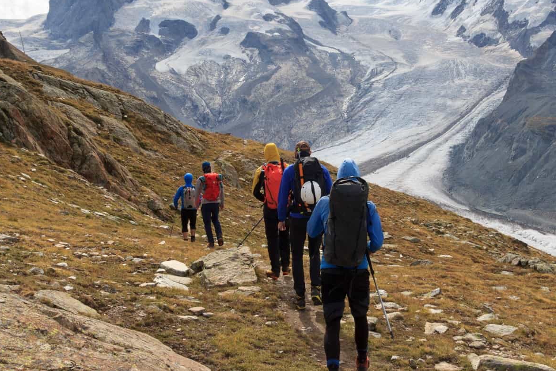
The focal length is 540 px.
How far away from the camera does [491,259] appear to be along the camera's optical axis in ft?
102

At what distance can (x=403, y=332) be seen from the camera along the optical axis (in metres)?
12.8

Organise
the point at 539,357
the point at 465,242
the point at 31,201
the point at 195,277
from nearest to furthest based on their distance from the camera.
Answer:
1. the point at 539,357
2. the point at 195,277
3. the point at 31,201
4. the point at 465,242

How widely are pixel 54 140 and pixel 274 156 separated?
54.1 ft

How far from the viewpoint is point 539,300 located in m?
19.2

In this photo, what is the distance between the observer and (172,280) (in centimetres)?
1410

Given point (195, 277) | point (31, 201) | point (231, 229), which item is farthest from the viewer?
point (231, 229)

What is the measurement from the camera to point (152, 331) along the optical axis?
10.6 m

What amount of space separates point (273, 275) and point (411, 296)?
4671 millimetres

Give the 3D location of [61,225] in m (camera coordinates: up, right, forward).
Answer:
(-1.20, -6.75, 18.38)

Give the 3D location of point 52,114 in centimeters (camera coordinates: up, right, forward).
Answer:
(365, -1107, 2855)

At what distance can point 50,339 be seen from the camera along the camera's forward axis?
287 inches

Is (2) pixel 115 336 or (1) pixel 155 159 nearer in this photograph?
(2) pixel 115 336

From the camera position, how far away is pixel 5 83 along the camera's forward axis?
1114 inches

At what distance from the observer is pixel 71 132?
28968 millimetres

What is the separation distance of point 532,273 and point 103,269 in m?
21.2

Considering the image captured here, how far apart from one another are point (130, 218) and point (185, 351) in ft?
46.5

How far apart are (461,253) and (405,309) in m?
18.7

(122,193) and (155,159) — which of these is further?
(155,159)

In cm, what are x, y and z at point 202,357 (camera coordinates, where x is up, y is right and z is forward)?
(-300, -126, 994)

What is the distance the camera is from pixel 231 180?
3897cm

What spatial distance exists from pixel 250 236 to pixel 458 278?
983 cm

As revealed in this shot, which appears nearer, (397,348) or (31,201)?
(397,348)
